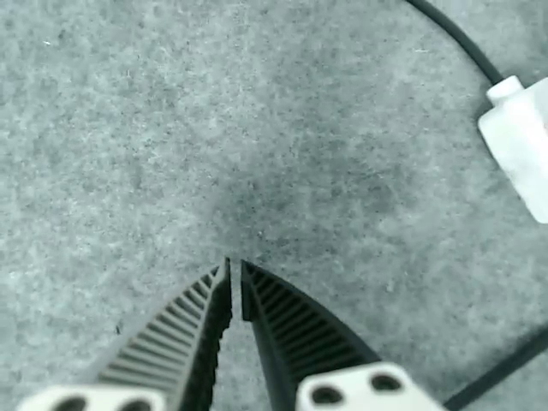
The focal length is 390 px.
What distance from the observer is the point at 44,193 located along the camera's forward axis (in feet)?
0.53

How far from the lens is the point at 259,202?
16.1 cm

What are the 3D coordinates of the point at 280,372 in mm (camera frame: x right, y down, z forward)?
(2, 35, 83)

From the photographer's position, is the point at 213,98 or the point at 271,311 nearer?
the point at 271,311

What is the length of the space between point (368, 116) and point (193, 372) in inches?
4.85

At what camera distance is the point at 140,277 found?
159mm

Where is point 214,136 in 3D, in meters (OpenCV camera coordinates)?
(-0.024, -0.029, 0.163)

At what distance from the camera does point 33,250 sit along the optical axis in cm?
16.1

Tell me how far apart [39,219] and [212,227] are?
72mm

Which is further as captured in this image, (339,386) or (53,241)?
(53,241)

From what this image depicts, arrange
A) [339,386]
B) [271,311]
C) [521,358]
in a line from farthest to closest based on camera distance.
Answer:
[521,358]
[271,311]
[339,386]

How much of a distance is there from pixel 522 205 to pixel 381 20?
97mm

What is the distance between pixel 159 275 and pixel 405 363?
0.10m

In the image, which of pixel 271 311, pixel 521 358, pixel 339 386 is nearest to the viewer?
pixel 339 386

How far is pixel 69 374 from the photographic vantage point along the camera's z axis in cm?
15.6

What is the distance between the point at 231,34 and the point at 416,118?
0.285 ft

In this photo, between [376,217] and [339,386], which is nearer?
[339,386]

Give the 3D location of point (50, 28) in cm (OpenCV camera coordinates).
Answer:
(-9.7, -7.7, 17.0)

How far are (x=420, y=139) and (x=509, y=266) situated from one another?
2.46 inches

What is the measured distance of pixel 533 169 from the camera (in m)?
0.14

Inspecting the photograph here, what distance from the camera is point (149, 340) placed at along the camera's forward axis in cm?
9.0

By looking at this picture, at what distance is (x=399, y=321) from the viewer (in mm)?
155

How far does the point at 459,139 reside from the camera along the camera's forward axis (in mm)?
162
